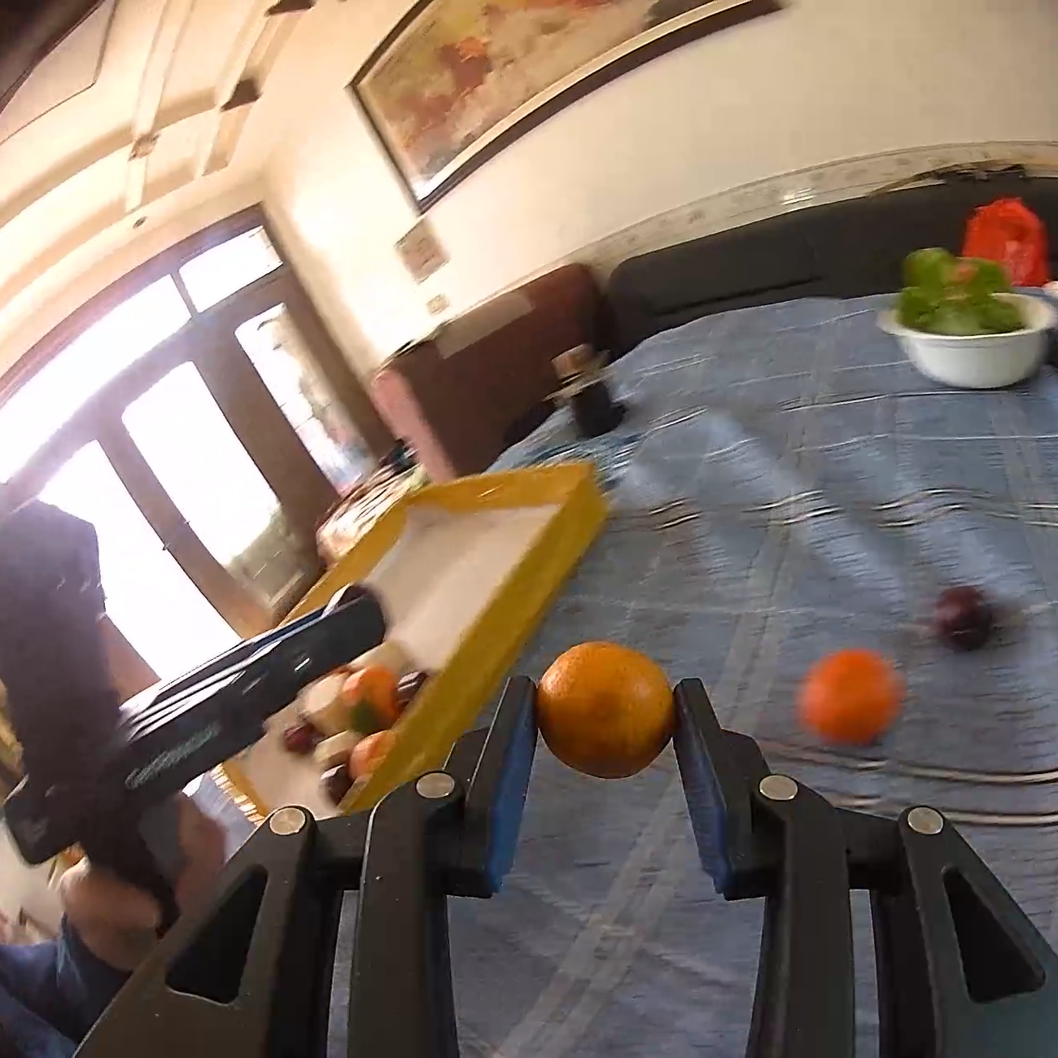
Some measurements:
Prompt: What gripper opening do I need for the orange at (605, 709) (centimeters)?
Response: ~3.2cm

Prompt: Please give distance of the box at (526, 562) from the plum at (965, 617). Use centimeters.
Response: ~24.0cm

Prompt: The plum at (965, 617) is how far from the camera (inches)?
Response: ~6.4in

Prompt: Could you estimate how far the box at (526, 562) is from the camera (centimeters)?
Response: ~30.4cm

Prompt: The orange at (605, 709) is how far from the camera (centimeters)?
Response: ~10.8cm

